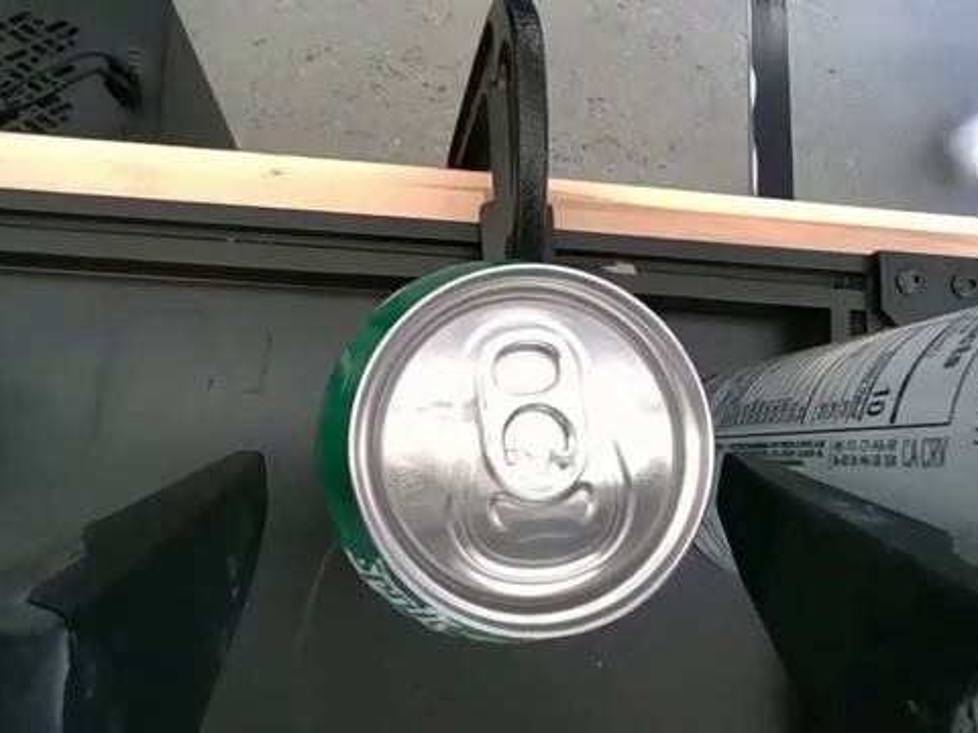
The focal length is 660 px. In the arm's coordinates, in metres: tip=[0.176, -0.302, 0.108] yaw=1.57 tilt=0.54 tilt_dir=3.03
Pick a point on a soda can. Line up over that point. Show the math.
Soda can: at (514, 430)
Spot straight below the gripper: (493, 481)
Gap right in the image ≈ 0.001 m
Gap up in the image ≈ 0.007 m
Image right, in the arm's axes = (cos(yaw), sin(yaw)) = (cos(1.57), sin(1.57)) = (0.001, 1.000)
Image up, in the arm's axes = (-sin(yaw), cos(yaw)) = (-1.000, 0.001)
Move = gap right * image right + gap up * image up = 0.001 * (0.001, 1.000) + 0.007 * (-1.000, 0.001) = (-0.007, 0.001) m
Target = tip + move = (0.176, -0.302) + (-0.007, 0.001) = (0.169, -0.301) m
Distance to move = sqrt((-0.007)^2 + 0.001^2) = 0.007 m
Lined up to begin with (within 0.02 m)? 0.007 < 0.02, so yes
